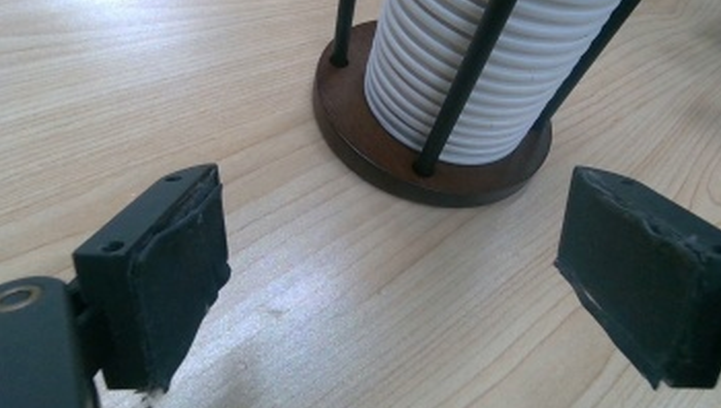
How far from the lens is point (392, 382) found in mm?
135

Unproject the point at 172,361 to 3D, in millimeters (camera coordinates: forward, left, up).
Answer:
(77, 32, -27)

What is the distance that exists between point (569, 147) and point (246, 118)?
14.6cm

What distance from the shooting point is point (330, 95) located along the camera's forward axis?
18.3cm

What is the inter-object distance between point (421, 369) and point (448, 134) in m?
0.077

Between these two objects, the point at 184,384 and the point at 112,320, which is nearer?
the point at 112,320

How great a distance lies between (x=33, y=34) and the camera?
193mm

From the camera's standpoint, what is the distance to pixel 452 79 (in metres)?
0.149

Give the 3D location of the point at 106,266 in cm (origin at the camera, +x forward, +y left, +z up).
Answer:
(6.6, 3.7, -0.9)

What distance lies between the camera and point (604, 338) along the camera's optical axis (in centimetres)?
15.3

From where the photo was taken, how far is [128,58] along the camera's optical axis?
0.193 m

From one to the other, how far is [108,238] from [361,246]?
0.099 m

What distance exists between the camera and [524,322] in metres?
0.152

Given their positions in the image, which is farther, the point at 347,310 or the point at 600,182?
the point at 347,310

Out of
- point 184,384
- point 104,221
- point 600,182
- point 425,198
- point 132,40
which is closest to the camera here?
point 600,182

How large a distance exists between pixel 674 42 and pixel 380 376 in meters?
0.287

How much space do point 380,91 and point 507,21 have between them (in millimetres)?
58

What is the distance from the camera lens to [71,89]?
0.178 metres

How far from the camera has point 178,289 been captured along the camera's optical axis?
0.079 m

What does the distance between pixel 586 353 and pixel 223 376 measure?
0.384 feet

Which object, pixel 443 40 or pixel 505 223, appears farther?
pixel 505 223

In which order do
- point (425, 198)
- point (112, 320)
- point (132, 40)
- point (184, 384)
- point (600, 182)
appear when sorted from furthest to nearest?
point (132, 40) → point (425, 198) → point (184, 384) → point (600, 182) → point (112, 320)

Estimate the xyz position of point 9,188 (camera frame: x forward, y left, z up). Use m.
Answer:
(0.151, 0.118, 0.005)
